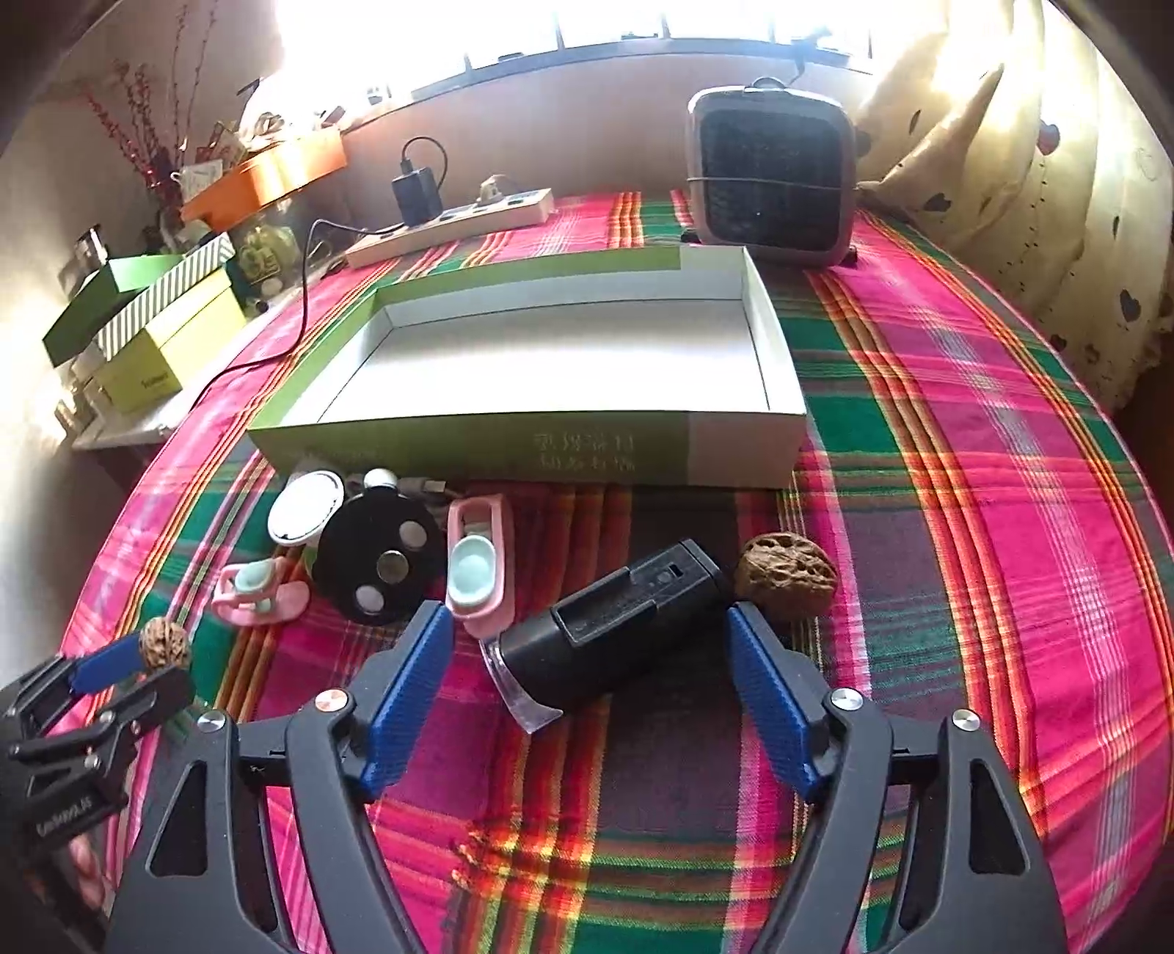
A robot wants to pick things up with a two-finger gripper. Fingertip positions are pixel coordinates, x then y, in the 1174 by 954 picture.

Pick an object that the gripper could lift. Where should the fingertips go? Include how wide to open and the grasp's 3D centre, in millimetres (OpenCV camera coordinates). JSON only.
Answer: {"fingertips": [[568, 584], [650, 713]], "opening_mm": 47, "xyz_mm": [6, 42, 121]}

